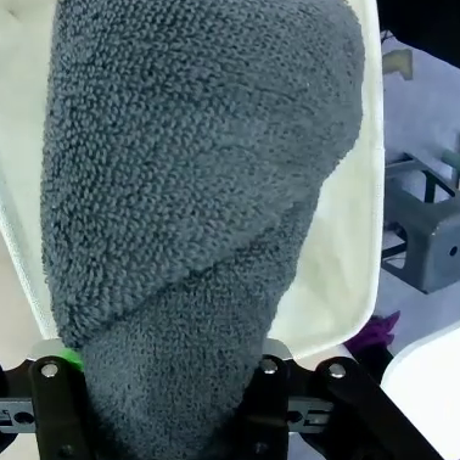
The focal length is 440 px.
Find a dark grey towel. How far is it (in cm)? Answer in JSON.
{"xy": [208, 59], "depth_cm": 7.5}
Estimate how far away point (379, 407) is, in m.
0.09
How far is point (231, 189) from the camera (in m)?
0.08
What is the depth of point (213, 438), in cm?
9.7
